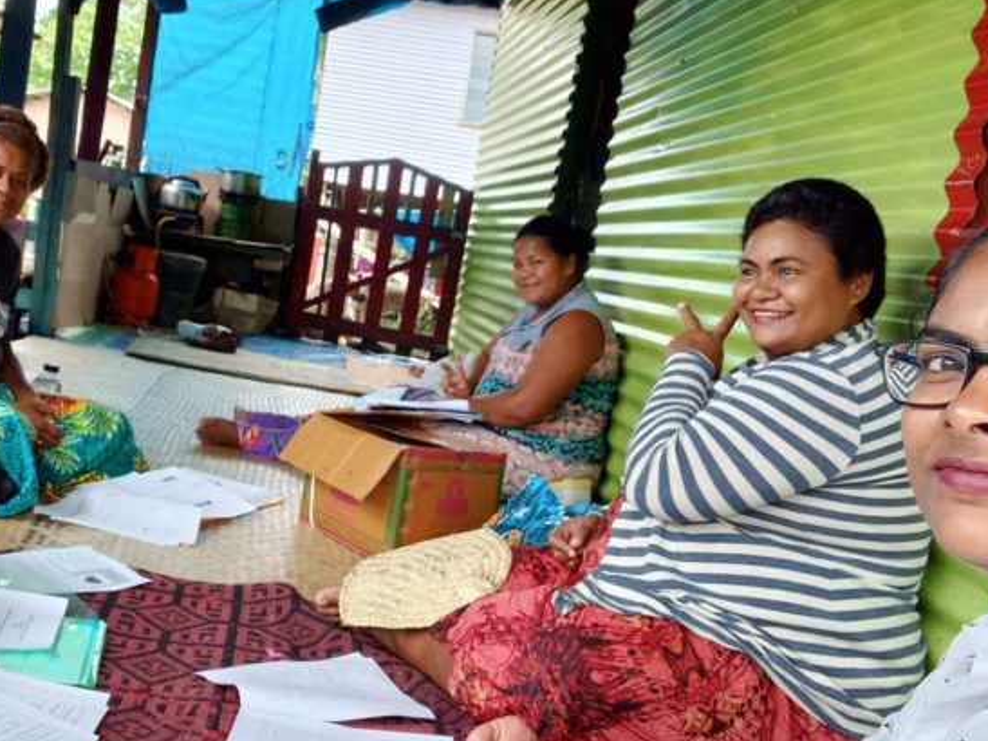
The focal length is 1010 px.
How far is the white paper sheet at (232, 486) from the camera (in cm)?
350.6
